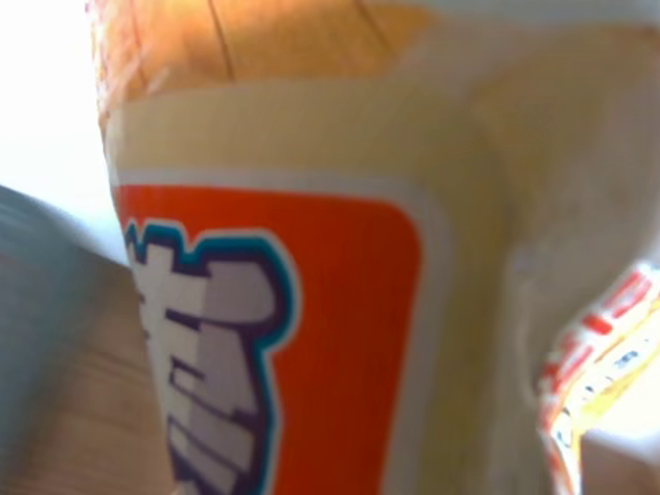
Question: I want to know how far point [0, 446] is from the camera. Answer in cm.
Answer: 43.3 cm

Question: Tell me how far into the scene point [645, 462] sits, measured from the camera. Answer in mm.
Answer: 985 mm

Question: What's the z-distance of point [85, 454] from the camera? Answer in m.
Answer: 0.468 m

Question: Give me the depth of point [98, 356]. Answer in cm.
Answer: 53.5 cm

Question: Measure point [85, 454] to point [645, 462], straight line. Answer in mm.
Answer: 1134 mm

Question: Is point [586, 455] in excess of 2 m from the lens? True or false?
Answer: False

